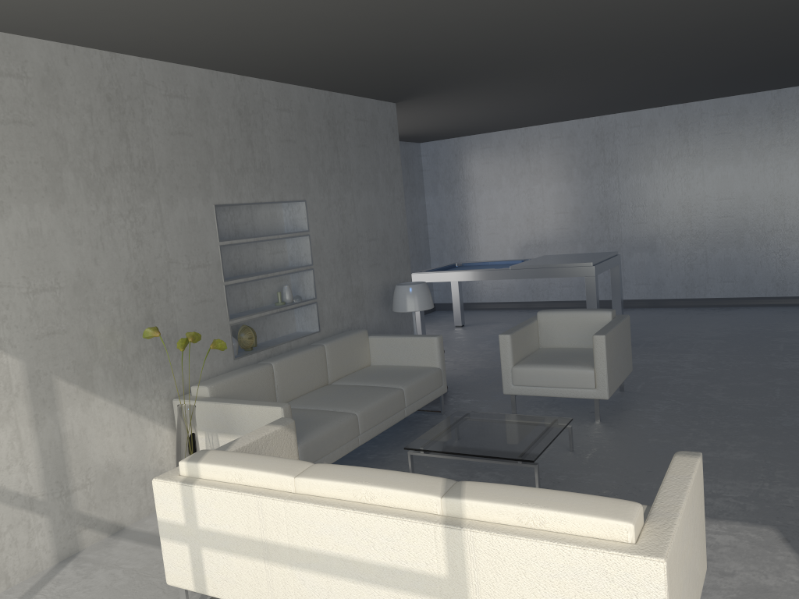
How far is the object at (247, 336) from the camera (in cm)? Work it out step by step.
Endpoints: (247, 325), (247, 351)
True size: about 17.5 cm
Apparent size = 351 - 325 = 26 px
Focal length: about 690 px
Distance = focal length * true size / apparent size = 690 * 17.5 / 26 = 464.4 cm
